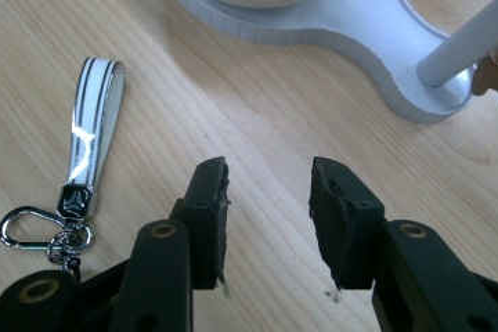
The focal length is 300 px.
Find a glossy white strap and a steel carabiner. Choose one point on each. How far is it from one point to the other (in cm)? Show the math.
Glossy white strap: at (94, 118), depth ≈ 15.7 cm
Steel carabiner: at (25, 224), depth ≈ 15.9 cm
Difference across the image ≈ 6.8 cm
Depth difference = 15.9 - 15.7 = 0.2 cm
Straight-line distance = √(difference across the image² + depth difference²) = √(6.8² + 0.2²) = 6.8 cm
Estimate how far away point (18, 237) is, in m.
0.158
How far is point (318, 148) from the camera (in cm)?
18.3
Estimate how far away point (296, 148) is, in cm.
18.2
